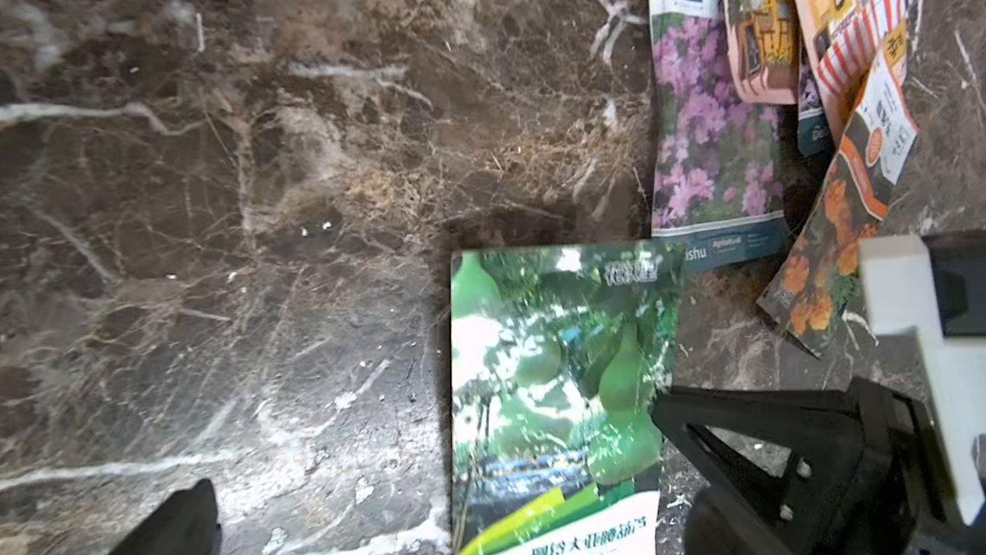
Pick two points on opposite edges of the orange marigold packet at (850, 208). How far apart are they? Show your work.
True span ~ 17.9 cm
Edges: (788, 337), (903, 100)
Apparent span = sqrt((903 - 788)**2 + (337 - 100)**2) = 263 px
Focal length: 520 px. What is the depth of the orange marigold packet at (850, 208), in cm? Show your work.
Depth = focal length * true span / apparent span = 520 * 17.9 / 263 = 35.4 cm
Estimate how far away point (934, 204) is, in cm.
41.0
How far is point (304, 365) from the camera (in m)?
0.212
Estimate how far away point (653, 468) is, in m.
0.278
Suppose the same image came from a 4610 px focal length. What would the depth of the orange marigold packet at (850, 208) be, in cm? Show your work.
Depth = focal length * true span / apparent span = 4610 * 17.9 / 263 = 313.8 cm
